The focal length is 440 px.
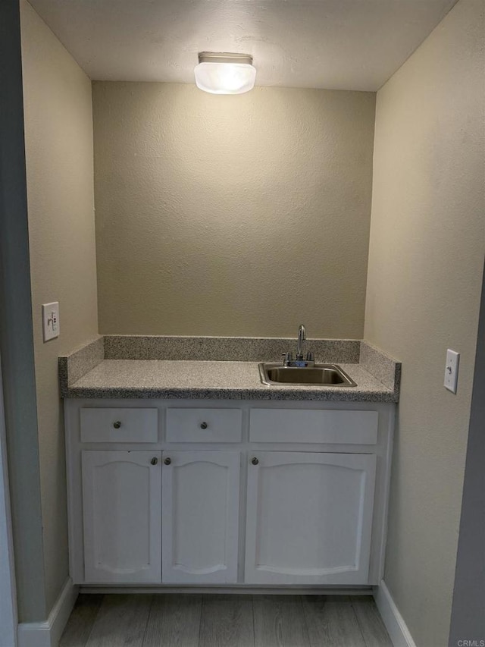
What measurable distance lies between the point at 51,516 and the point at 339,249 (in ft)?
5.36

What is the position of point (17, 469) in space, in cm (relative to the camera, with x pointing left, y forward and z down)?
(75, 149, 49)

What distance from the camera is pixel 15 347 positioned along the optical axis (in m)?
1.43

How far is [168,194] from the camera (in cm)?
204

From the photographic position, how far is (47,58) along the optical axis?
59.1 inches

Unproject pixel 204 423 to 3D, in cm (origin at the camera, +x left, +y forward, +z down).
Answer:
(14, 169, 38)

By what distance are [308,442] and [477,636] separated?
75 cm

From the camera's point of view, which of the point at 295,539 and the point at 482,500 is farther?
the point at 295,539

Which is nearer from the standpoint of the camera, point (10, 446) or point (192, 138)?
point (10, 446)

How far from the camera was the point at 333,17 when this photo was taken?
1.39 metres

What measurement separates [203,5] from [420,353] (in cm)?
130

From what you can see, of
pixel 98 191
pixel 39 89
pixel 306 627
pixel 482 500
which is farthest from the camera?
pixel 98 191

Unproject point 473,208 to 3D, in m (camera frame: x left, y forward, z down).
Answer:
(-0.62, 1.19, -0.31)

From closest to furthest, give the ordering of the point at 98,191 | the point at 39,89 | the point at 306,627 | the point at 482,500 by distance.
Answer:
1. the point at 482,500
2. the point at 39,89
3. the point at 306,627
4. the point at 98,191

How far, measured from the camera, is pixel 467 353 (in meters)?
1.20

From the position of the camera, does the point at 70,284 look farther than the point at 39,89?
Yes

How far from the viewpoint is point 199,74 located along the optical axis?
5.54ft

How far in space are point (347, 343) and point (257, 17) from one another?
1379mm

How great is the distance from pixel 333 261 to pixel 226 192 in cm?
60

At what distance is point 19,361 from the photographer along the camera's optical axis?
1.44 meters

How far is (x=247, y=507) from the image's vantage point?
174cm

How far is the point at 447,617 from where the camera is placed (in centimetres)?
127

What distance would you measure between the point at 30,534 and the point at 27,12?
1673 mm
